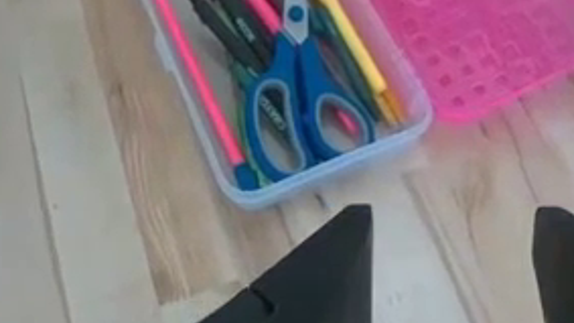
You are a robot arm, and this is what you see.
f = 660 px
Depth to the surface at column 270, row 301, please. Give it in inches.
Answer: The camera is 2.9 inches from the surface at column 270, row 301.
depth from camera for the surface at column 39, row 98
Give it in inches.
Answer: It's about 16.8 inches away.
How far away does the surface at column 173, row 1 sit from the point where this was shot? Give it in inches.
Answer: It's roughly 18.0 inches from the lens.
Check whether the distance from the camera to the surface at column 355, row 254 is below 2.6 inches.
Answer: No.
